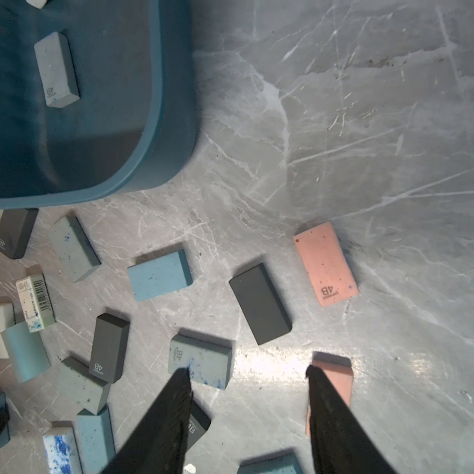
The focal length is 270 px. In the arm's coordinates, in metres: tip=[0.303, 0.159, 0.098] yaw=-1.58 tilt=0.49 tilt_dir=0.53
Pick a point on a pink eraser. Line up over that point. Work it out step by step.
Pink eraser: pixel (319, 249)
Spot straight below the gripper: (282, 310)
Gap right in the picture ≈ 0.022 m
Gap up in the picture ≈ 0.037 m
Picture right, in the arm's axes = (cos(yaw), sin(yaw)) = (cos(-1.58), sin(-1.58)) = (-0.009, -1.000)
Picture up, in the arm's axes = (-sin(yaw), cos(yaw)) = (1.000, -0.009)
Move = gap right × picture right + gap up × picture up = 0.022 × (-0.009, -1.000) + 0.037 × (1.000, -0.009) = (0.037, -0.022) m
New position = tip + move = (0.303, 0.159) + (0.037, -0.022) = (0.340, 0.137) m
Length of the move = √(0.037² + (-0.022)²) = 0.043 m
Lined up already (within 0.02 m)? 0.043 ≥ 0.02, so no
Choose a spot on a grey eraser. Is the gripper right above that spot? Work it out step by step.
Grey eraser: pixel (53, 51)
Spot straight below the gripper: (282, 310)
Gap right in the picture ≈ -0.173 m
Gap up in the picture ≈ 0.168 m
Picture right, in the arm's axes = (cos(yaw), sin(yaw)) = (cos(-1.58), sin(-1.58)) = (-0.009, -1.000)
Picture up, in the arm's axes = (-sin(yaw), cos(yaw)) = (1.000, -0.009)
Move = gap right × picture right + gap up × picture up = -0.173 × (-0.009, -1.000) + 0.168 × (1.000, -0.009) = (0.170, 0.171) m
New position = tip + move = (0.303, 0.159) + (0.170, 0.171) = (0.473, 0.330) m
Length of the move = √(0.170² + 0.171²) = 0.241 m
Lined up (within 0.02 m)? 0.241 ≥ 0.02, so no
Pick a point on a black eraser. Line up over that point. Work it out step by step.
Black eraser: pixel (253, 288)
Spot straight below the gripper: (282, 310)
Gap right in the picture ≈ -0.019 m
Gap up in the picture ≈ 0.012 m
Picture right, in the arm's axes = (cos(yaw), sin(yaw)) = (cos(-1.58), sin(-1.58)) = (-0.009, -1.000)
Picture up, in the arm's axes = (-sin(yaw), cos(yaw)) = (1.000, -0.009)
Move = gap right × picture right + gap up × picture up = -0.019 × (-0.009, -1.000) + 0.012 × (1.000, -0.009) = (0.012, 0.019) m
New position = tip + move = (0.303, 0.159) + (0.012, 0.019) = (0.315, 0.178) m
Length of the move = √(0.012² + 0.019²) = 0.022 m
Lined up already (within 0.02 m)? 0.022 ≥ 0.02, so no
